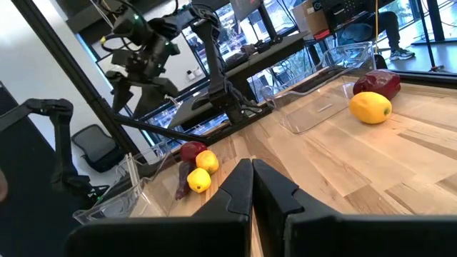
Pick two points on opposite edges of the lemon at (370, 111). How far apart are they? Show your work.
Real size ≈ 5.8 cm
Edges: (370, 92), (370, 123)
Size in the image = 123 - 92 = 31 px
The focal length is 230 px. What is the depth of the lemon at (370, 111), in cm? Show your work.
Depth = focal length · real size / size in the image = 230 · 5.8 / 31 = 43.0 cm
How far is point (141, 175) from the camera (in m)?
0.74
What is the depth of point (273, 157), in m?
0.50
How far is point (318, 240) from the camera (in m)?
0.04
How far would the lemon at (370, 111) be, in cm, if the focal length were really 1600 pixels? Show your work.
Depth = focal length · real size / size in the image = 1600 · 5.8 / 31 = 299.4 cm
